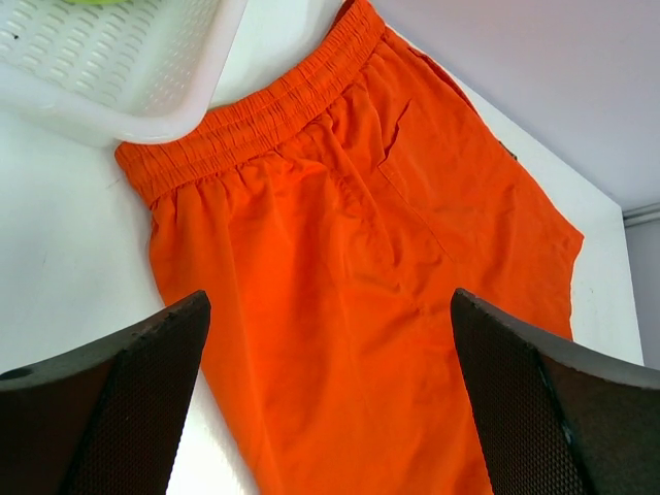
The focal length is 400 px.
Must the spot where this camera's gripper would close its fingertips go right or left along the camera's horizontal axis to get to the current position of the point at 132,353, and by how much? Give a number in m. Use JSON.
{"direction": "left", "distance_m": 0.044}

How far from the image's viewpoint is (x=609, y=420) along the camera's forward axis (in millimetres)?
64

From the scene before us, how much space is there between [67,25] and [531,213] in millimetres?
550

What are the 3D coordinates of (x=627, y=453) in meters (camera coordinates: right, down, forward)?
(0.046, 0.032, 0.061)

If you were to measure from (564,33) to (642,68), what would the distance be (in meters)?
0.129

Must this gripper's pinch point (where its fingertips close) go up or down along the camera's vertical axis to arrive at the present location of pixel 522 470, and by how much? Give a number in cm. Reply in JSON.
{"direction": "down", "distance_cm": 3.6}

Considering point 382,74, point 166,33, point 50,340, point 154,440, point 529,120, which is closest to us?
point 154,440

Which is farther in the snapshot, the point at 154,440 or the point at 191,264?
the point at 191,264

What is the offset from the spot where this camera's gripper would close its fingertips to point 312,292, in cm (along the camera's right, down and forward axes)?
(-1.3, 2.1, 18.4)

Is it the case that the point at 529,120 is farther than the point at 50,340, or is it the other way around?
the point at 529,120

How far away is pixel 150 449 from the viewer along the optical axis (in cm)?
10.1

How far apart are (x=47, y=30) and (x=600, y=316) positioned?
798 mm

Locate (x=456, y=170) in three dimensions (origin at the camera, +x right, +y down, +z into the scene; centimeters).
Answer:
(15.4, -9.3, 49.3)

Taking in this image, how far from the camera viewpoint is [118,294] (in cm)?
26.2

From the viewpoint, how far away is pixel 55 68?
0.266 m

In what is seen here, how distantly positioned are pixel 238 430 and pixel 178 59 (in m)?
0.255

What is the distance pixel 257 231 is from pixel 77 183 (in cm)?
12.3

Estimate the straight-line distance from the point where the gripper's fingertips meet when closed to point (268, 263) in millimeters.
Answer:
168

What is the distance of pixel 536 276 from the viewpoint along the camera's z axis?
0.532 meters

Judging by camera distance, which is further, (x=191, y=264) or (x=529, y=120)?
(x=529, y=120)

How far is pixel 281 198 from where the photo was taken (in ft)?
1.105

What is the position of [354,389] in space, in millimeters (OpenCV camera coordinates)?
(19, 121, 337)

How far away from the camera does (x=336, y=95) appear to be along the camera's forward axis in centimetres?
39.4

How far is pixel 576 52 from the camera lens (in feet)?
1.699

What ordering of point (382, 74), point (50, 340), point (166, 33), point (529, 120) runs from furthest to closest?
point (529, 120) → point (382, 74) → point (166, 33) → point (50, 340)

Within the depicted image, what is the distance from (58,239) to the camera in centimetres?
25.1

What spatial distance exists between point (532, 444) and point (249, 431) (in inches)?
9.03
